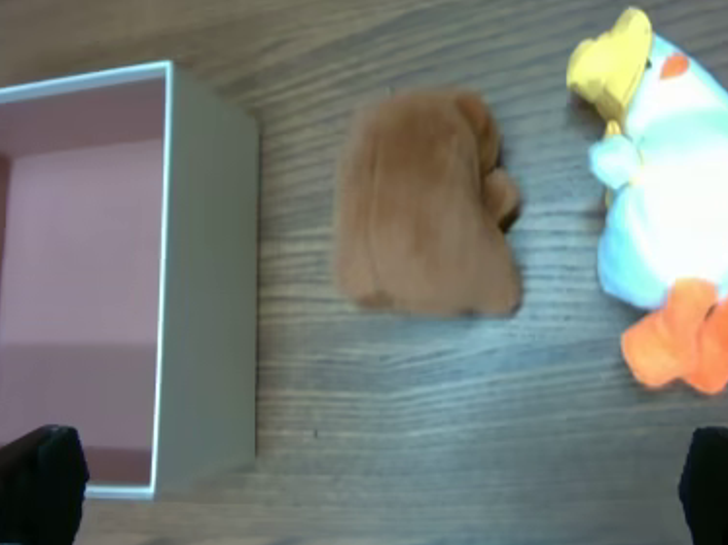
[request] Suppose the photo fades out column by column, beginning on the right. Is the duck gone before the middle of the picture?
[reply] yes
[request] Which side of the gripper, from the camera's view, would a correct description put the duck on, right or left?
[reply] right
